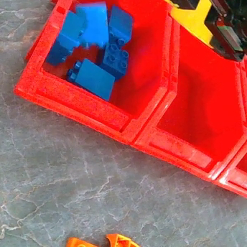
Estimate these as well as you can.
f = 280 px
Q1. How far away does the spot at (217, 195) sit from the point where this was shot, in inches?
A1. It's 14.8 inches away.

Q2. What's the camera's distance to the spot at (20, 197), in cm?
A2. 23.0 centimetres or so.

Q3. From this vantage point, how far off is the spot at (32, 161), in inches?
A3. Somewhere near 9.7 inches.

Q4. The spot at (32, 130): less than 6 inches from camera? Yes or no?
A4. No.

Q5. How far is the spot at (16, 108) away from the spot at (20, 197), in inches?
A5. Somewhere around 3.0 inches.

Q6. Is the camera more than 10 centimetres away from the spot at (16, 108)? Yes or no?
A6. Yes.

